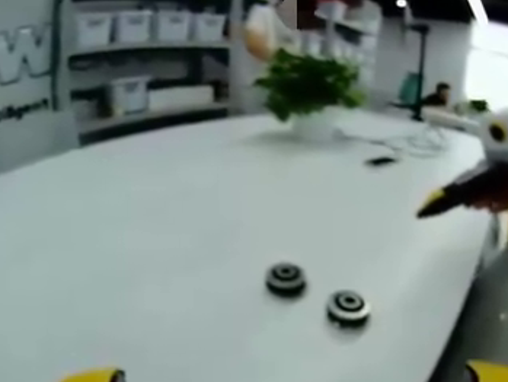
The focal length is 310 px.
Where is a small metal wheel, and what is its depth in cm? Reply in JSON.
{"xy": [284, 277], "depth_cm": 31.8}
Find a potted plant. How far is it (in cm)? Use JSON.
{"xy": [306, 86], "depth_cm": 86.5}
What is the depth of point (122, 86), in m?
1.958
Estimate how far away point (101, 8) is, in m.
1.752
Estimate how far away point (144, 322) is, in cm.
26.8
